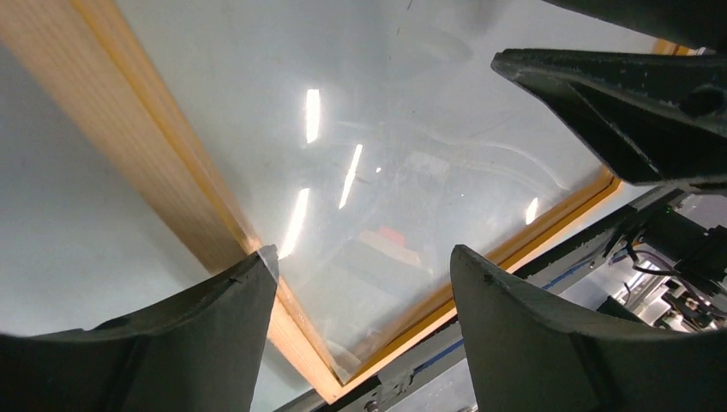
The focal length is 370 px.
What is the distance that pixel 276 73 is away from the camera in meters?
0.123

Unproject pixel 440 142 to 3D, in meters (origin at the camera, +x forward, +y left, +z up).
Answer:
(0.192, -0.038, 0.034)

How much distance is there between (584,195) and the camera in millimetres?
346

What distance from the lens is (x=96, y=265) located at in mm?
128

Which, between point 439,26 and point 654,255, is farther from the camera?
point 654,255

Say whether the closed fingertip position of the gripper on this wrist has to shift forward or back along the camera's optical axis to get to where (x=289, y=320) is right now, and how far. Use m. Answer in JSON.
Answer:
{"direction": "forward", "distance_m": 0.036}

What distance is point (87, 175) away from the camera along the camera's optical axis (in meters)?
0.109

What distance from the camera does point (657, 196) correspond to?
535 millimetres

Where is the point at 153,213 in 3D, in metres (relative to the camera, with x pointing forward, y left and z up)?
(0.129, 0.075, -0.002)

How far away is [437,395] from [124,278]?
0.488 m

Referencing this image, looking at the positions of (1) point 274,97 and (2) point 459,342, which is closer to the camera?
(1) point 274,97

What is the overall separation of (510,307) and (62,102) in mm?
116

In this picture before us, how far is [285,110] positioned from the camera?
13.3 centimetres

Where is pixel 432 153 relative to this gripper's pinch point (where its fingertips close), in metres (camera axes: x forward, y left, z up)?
(0.045, -0.036, 0.047)

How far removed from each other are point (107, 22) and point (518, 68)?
0.138 m

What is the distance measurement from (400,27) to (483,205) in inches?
6.07

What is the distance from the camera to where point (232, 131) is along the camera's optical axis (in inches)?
5.01

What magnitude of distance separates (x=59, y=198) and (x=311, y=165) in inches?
3.31

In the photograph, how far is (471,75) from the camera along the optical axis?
0.175 metres

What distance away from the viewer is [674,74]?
106 mm

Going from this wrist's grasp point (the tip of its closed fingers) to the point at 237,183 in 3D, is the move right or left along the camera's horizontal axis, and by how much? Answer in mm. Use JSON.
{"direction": "left", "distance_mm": 48}

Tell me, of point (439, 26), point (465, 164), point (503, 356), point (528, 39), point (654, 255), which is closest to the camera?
point (503, 356)

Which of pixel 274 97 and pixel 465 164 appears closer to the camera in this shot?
pixel 274 97

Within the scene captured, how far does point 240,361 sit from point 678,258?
0.656 meters

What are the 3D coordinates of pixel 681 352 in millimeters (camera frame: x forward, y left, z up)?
(44, -38, -17)

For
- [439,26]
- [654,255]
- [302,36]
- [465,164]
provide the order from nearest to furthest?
[302,36] < [439,26] < [465,164] < [654,255]

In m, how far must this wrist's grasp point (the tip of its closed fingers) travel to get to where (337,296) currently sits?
0.088
